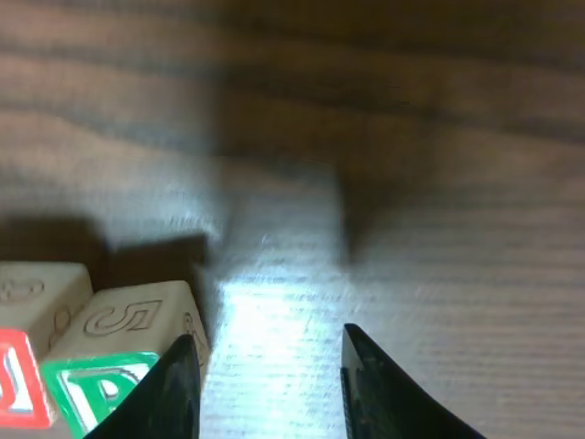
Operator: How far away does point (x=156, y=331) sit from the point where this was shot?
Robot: Around 9.2 centimeters.
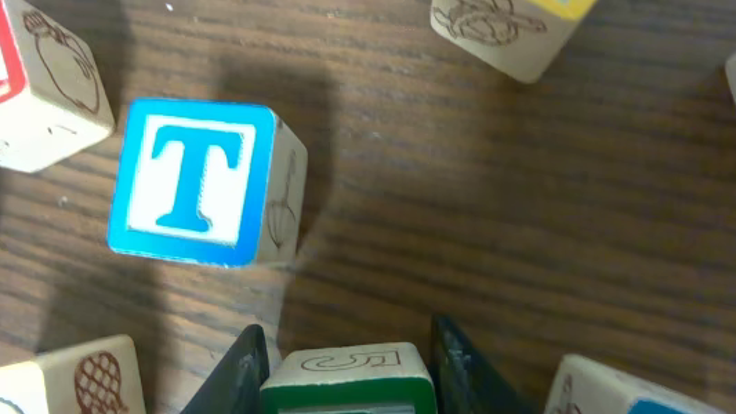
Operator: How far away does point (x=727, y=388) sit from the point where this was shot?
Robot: Around 9.9 centimeters.
